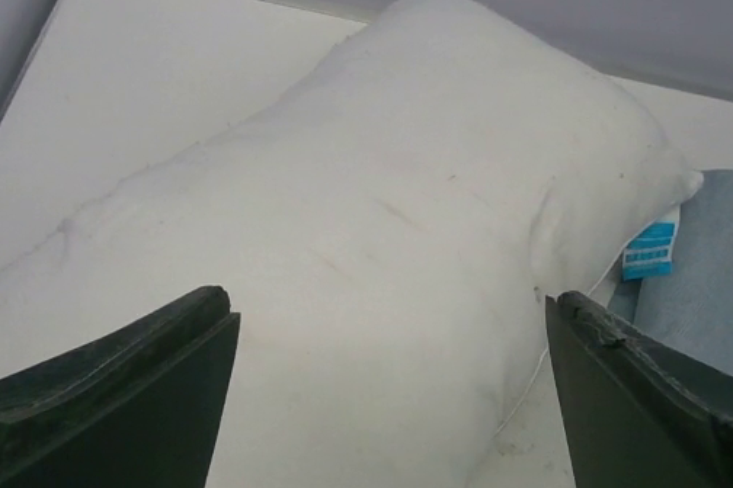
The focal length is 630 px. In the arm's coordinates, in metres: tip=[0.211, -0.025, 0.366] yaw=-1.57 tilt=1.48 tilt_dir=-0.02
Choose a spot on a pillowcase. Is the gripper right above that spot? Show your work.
Pillowcase: at (448, 177)
Where the gripper would land: (305, 472)
Error right in the image ≈ 0.070 m
Error up in the image ≈ 0.182 m
Image right, in the arm's axes = (cos(yaw), sin(yaw)) = (cos(-1.57), sin(-1.57)) = (0.001, -1.000)
Image up, in the arm's axes = (-sin(yaw), cos(yaw)) = (1.000, 0.001)
Move = error right × image right + error up × image up = 0.070 × (0.001, -1.000) + 0.182 × (1.000, 0.001) = (0.182, -0.070) m
New position = tip + move = (0.211, -0.025) + (0.182, -0.070) = (0.393, -0.095) m
Distance to move = √(0.182² + (-0.070)²) = 0.195 m
Lined up (within 0.02 m)? 0.195 ≥ 0.02, so no
